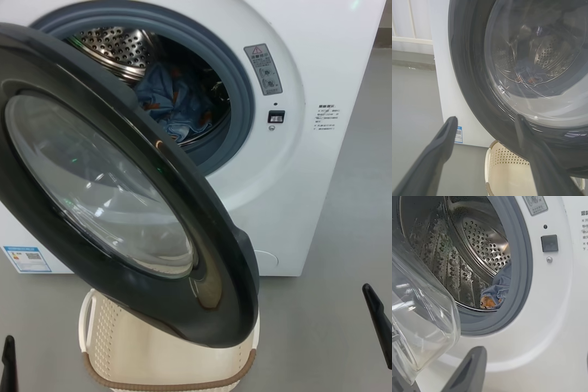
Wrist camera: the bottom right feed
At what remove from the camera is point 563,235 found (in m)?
0.343

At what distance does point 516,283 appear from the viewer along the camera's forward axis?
1.352 feet

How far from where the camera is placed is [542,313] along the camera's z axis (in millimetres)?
416

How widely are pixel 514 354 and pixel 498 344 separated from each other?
0.123 ft

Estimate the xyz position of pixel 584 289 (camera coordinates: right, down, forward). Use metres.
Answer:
(0.129, -0.006, 0.342)

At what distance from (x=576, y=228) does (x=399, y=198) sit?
14.90 inches

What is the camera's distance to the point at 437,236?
821 millimetres

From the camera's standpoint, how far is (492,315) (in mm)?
473

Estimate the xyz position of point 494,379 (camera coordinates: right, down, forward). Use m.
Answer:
(0.008, 0.178, 0.520)

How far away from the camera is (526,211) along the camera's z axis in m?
0.359

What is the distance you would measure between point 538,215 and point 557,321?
15.7 centimetres

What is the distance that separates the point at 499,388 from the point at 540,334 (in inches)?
6.93

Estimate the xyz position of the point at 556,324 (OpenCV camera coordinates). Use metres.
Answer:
(0.106, 0.048, 0.395)

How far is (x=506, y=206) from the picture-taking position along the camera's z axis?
369mm

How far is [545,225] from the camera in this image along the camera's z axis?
353mm

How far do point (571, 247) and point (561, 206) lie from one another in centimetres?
5.2

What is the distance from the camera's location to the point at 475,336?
523mm

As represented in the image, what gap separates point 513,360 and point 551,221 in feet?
0.886
